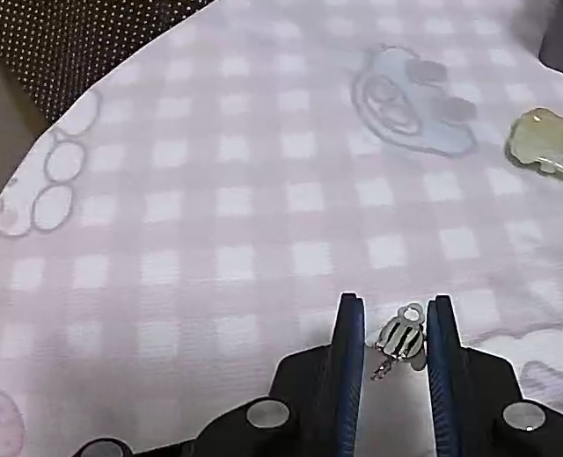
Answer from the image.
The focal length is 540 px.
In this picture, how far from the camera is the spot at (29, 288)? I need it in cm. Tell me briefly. The depth of the spot at (29, 288) is 16.6 centimeters.
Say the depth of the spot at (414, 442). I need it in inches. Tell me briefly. Measured from the camera, the spot at (414, 442) is 5.3 inches away.
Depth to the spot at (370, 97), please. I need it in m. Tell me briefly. Measured from the camera, the spot at (370, 97) is 0.210 meters away.
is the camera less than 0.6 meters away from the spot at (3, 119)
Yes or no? No.
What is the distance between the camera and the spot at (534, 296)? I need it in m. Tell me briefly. The spot at (534, 296) sits 0.157 meters from the camera.
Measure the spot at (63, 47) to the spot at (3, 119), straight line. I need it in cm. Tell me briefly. Taking depth into account, the spot at (63, 47) and the spot at (3, 119) are 21.1 centimeters apart.
